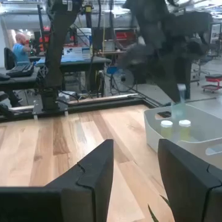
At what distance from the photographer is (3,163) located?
0.454m

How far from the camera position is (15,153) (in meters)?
0.493

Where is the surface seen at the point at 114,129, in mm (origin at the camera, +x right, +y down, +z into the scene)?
(12, 56, 598)

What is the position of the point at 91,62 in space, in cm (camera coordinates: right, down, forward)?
(-12.4, -30.1, 124.9)

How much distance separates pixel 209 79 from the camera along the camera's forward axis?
4.080m

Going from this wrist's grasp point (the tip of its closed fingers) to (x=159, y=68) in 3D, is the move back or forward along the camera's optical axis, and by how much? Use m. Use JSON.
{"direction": "forward", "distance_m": 0.210}

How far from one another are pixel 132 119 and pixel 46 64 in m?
0.333

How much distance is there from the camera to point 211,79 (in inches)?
160.48

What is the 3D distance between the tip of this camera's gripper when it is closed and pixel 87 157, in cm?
3.6

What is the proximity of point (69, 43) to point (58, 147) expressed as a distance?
3.655 ft

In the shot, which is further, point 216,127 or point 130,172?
point 216,127

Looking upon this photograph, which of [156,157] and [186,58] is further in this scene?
[156,157]

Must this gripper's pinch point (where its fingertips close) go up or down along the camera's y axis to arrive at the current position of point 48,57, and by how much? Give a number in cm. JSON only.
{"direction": "up", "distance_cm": 18.7}

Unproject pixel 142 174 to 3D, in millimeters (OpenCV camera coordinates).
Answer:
(62, 126, 392)

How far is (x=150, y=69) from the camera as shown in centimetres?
32.5

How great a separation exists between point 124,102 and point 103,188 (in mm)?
744

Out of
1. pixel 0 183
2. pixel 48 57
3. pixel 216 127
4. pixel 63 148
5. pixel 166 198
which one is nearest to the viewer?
pixel 166 198

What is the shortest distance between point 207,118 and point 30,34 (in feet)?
13.839

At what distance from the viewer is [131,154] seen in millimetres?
464

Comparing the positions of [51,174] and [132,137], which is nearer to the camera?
[51,174]

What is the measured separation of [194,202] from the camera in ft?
0.215

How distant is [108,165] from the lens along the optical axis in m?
0.084

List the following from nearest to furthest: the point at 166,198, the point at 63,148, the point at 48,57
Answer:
the point at 166,198 < the point at 63,148 < the point at 48,57

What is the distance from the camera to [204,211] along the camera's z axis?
0.060 m

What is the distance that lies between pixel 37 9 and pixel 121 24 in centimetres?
161.1

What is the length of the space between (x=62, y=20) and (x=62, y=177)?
0.561 m

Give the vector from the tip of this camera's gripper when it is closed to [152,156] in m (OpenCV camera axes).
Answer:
(0.080, 0.084, 0.345)
